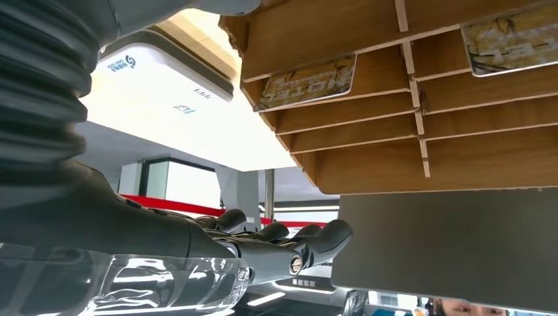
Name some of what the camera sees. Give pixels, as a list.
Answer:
- white card reader [164,91]
- tray [407,142]

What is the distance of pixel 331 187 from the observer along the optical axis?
27.2 centimetres

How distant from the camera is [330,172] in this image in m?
0.278
